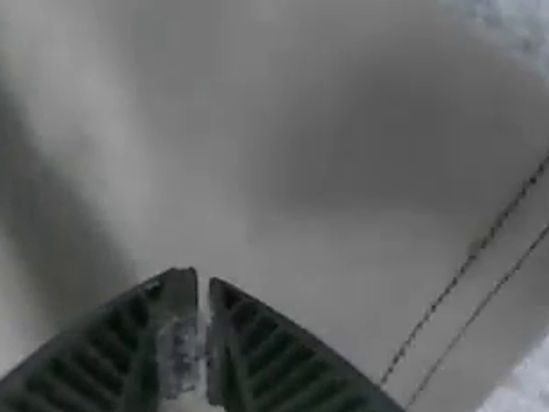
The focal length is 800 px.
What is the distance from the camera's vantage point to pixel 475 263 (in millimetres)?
153

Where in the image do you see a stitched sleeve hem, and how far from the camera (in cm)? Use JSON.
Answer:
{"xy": [542, 217], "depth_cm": 14.9}

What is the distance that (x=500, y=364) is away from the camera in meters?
0.163

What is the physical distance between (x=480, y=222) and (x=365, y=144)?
0.026 m

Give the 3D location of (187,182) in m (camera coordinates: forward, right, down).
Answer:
(0.149, -0.016, -0.004)

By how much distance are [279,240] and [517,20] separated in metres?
0.059

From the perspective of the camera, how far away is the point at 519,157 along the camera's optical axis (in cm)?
14.5

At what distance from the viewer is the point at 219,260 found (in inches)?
6.09

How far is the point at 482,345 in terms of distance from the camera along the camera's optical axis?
0.160m

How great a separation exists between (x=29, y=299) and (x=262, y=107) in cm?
6.0

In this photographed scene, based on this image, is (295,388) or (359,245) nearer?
(295,388)

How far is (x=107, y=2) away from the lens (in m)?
0.134

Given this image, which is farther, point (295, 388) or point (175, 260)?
point (175, 260)

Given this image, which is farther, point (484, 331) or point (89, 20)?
point (484, 331)

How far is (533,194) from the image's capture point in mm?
147

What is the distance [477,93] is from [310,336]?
55 millimetres

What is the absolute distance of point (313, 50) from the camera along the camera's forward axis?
0.454 feet

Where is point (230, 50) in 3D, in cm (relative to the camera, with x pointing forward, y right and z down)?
(13.8, -0.8, -2.7)
